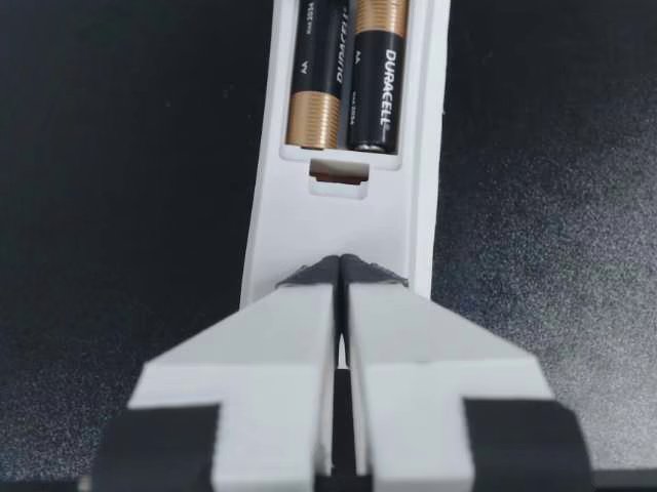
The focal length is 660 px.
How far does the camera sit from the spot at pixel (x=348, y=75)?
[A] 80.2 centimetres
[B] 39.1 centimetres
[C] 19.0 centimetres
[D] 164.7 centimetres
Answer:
[C]
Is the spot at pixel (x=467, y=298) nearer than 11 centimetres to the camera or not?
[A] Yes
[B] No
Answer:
[B]
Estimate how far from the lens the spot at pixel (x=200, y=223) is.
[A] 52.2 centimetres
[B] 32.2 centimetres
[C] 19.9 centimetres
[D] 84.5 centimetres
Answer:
[C]
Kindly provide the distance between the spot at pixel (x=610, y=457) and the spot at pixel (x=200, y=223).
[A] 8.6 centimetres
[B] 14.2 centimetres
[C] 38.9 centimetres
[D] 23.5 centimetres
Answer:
[B]
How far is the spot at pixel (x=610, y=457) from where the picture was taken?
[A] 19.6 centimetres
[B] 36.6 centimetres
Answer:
[A]
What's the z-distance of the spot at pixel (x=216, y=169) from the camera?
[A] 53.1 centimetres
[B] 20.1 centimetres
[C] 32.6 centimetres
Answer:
[B]
